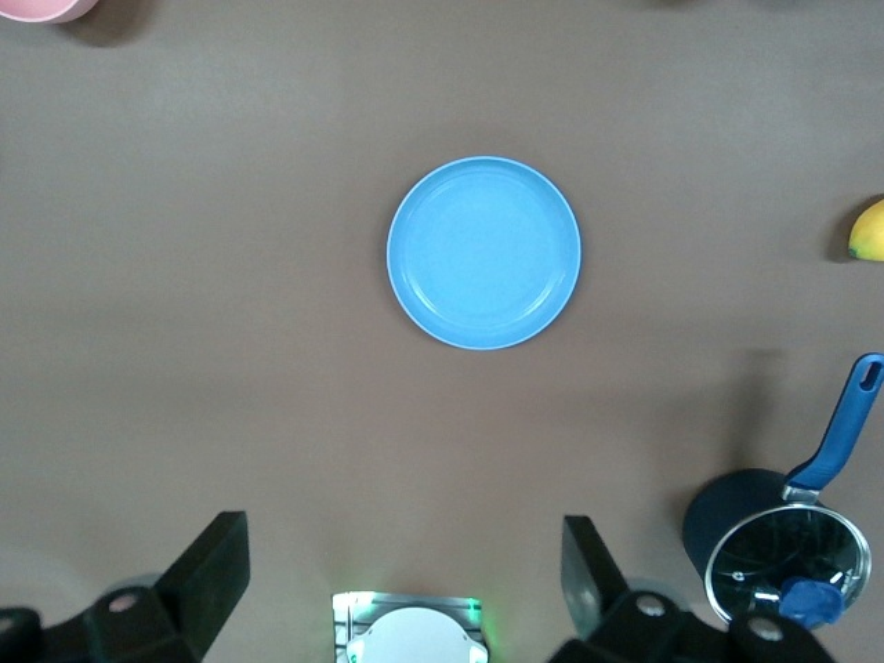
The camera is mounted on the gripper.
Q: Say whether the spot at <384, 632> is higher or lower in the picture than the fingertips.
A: The spot at <384, 632> is lower in the picture.
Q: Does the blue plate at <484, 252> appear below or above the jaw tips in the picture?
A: In the picture, the blue plate at <484, 252> is above the jaw tips.
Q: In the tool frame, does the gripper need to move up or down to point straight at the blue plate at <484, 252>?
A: Move up.
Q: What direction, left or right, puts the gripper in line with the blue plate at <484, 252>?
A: Right, I think.
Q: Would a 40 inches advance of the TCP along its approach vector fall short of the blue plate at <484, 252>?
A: No
